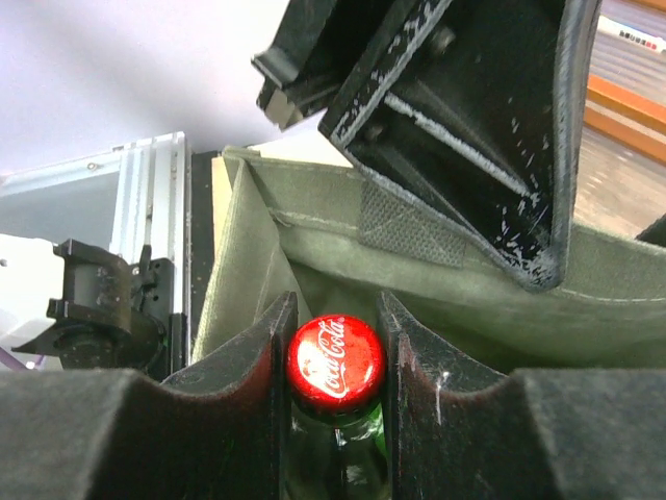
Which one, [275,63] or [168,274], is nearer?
[275,63]

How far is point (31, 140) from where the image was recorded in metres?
0.519

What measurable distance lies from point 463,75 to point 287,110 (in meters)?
0.045

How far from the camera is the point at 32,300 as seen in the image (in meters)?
0.264

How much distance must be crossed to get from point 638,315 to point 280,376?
129 millimetres

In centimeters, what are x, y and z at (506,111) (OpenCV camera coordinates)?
(4.2, -3.6, 10.3)

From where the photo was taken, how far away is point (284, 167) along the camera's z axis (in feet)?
0.468

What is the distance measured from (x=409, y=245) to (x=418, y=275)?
0.015 m

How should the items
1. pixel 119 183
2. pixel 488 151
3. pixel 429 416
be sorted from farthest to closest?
pixel 119 183 > pixel 488 151 > pixel 429 416

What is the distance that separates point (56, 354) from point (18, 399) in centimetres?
34.6

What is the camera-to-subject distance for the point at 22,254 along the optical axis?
0.271 m

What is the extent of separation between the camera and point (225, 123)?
1.834ft

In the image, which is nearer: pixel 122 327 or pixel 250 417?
pixel 250 417

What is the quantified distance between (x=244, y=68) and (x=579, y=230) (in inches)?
18.25

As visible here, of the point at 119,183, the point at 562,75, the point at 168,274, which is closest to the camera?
the point at 562,75

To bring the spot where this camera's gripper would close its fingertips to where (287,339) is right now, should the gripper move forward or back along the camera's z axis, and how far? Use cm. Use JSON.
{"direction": "back", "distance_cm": 3.3}

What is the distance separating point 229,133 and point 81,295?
1.128 ft

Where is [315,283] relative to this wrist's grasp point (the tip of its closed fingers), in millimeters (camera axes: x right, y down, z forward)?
(-10, -3, 32)

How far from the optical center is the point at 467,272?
0.502 feet

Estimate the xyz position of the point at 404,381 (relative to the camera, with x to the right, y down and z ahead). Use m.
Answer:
(0.014, 0.027, 0.088)

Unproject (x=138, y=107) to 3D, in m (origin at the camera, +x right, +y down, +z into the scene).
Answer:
(-0.255, -0.187, 0.513)

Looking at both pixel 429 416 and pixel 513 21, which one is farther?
pixel 513 21

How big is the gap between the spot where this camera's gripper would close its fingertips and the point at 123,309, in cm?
24.5

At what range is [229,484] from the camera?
69mm

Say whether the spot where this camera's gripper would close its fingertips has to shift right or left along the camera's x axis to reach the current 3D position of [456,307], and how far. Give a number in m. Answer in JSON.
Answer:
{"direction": "right", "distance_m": 0.048}

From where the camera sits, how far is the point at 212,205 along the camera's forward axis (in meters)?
0.511

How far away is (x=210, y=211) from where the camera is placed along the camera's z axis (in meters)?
0.507
